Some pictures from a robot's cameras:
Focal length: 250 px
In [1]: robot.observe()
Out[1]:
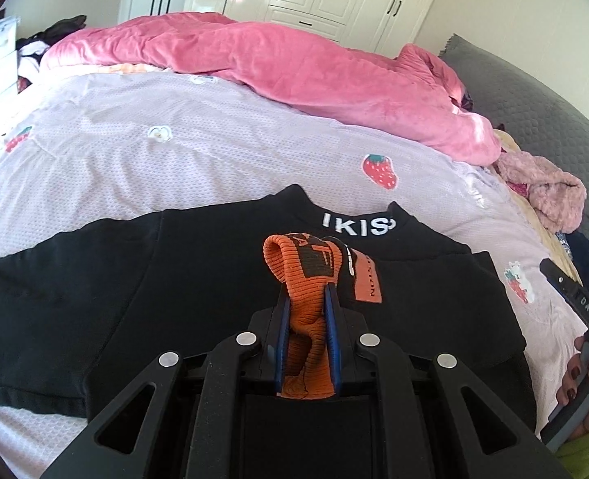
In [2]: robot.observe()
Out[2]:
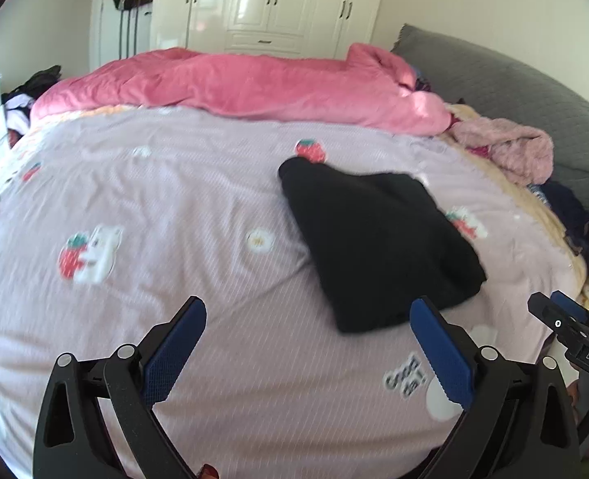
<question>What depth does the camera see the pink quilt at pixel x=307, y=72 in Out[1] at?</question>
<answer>15.4 in</answer>
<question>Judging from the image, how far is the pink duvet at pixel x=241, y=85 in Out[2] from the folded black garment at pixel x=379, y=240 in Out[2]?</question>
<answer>19.7 in</answer>
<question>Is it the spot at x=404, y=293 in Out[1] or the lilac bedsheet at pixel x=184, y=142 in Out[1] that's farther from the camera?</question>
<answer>the lilac bedsheet at pixel x=184, y=142 in Out[1]</answer>
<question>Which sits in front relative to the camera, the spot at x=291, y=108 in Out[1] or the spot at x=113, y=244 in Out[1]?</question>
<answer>the spot at x=113, y=244 in Out[1]</answer>
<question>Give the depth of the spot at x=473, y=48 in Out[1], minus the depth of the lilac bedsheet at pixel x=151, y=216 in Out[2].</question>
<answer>33.0 in</answer>
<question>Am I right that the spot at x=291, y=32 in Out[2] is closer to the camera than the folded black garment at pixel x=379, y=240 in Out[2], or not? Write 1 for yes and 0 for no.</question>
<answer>0</answer>
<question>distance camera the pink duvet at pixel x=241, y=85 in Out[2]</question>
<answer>20.0 in</answer>
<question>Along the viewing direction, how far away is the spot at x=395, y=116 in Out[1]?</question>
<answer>16.0 in</answer>
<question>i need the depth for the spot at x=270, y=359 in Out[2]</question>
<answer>7.6 in</answer>
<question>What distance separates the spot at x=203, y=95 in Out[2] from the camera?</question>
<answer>20.6 in</answer>
